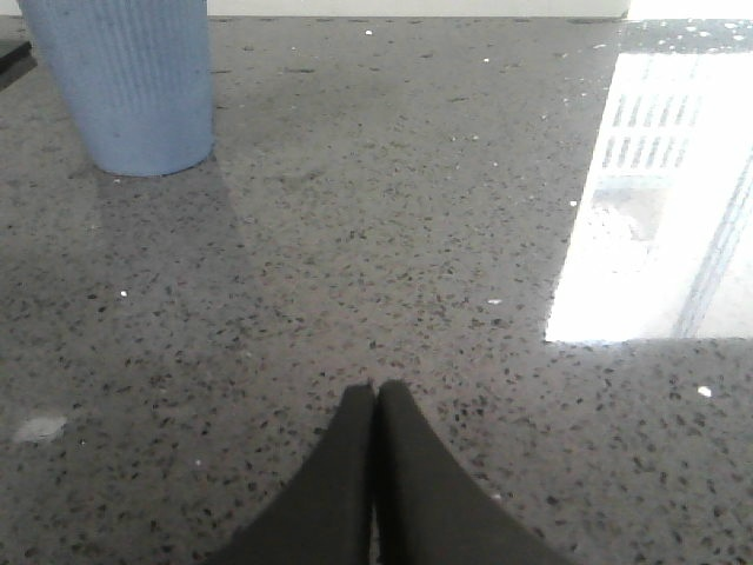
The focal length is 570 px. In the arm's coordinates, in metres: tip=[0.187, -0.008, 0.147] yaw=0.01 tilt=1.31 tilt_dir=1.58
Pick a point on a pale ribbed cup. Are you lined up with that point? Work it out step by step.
Pale ribbed cup: pixel (126, 59)
Where the gripper would land if lowered straight down: (388, 517)
Gap right in the picture ~ -0.097 m
Gap up in the picture ~ 0.162 m
Picture right, in the arm's axes = (cos(yaw), sin(yaw)) = (cos(0.01), sin(0.01)) = (1.000, 0.010)
Picture up, in the arm's axes = (-sin(yaw), cos(yaw)) = (-0.010, 1.000)
Move = gap right * picture right + gap up * picture up = -0.097 * (1.000, 0.010) + 0.162 * (-0.010, 1.000) = (-0.099, 0.161) m
Goal = tip + move = (0.187, -0.008) + (-0.099, 0.161) = (0.088, 0.153) m
Length of the move = sqrt((-0.099)**2 + 0.161**2) = 0.189 m
Lined up (within 0.02 m)? 0.189 >= 0.02, so no
